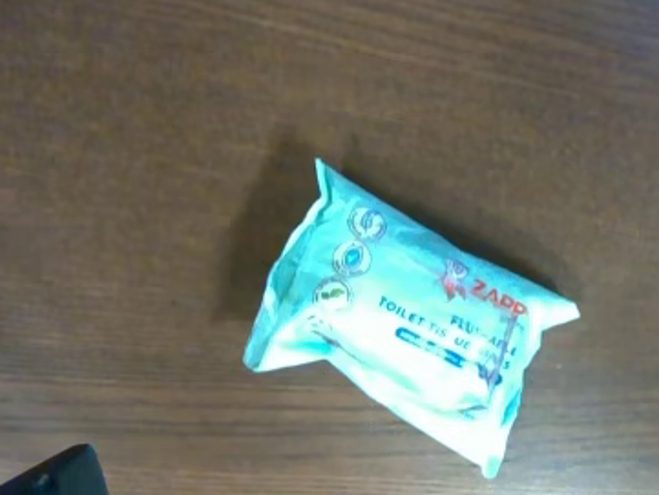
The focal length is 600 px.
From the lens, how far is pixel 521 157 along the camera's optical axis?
0.821ft

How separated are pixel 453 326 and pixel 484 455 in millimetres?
60

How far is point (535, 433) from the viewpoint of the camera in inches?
10.26

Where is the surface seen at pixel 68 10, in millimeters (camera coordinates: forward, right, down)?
(234, -95, -87)

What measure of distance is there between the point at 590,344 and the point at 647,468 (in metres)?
0.072

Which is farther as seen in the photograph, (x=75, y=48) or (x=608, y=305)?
(x=608, y=305)

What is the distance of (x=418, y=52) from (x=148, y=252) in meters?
0.135

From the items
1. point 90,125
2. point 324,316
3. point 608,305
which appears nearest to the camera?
point 324,316

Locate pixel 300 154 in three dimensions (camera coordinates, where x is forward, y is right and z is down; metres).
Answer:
(0.244, -0.011, -0.037)

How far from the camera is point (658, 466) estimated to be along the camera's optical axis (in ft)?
0.876

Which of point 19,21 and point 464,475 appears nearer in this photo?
point 19,21

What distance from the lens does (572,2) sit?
24.7 cm

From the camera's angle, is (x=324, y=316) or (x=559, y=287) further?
(x=559, y=287)

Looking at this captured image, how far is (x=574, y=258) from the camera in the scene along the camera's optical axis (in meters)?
0.255

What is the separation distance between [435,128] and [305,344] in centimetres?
10.4

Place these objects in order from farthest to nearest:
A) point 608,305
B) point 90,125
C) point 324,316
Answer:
1. point 608,305
2. point 90,125
3. point 324,316

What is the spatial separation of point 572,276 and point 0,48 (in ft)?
0.801

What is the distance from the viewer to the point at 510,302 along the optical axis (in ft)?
0.737

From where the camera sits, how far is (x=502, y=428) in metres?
0.232

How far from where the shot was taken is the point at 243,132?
0.792 feet

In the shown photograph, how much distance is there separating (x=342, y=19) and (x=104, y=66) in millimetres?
92

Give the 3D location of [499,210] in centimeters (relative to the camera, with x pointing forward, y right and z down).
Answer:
(25.1, 7.4, -1.6)

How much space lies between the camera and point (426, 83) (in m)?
0.245
